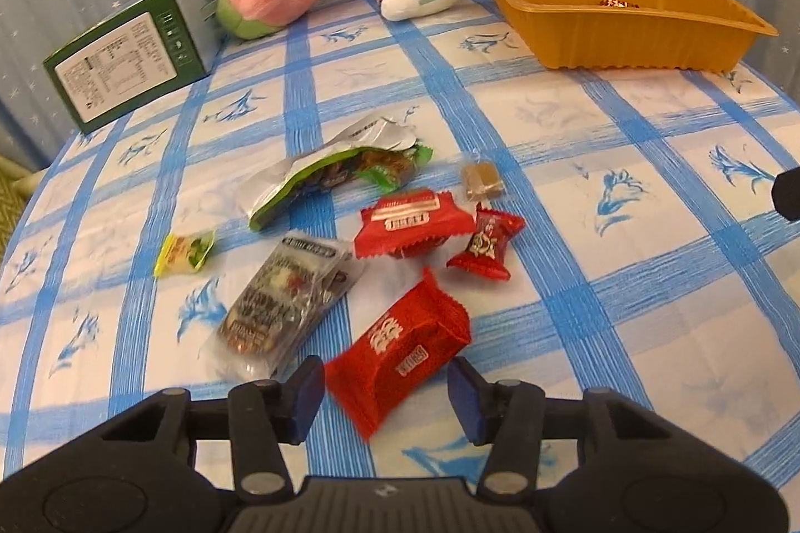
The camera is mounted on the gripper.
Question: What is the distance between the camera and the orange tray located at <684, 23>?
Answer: That's 22.6 cm.

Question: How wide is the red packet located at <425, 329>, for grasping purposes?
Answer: About 2.9 cm, judging by the image.

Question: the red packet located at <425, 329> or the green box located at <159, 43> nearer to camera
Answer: The red packet is nearer the lens.

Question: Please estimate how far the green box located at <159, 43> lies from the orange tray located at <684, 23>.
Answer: About 53.1 cm apart.

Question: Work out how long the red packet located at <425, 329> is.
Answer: Roughly 6.0 cm.

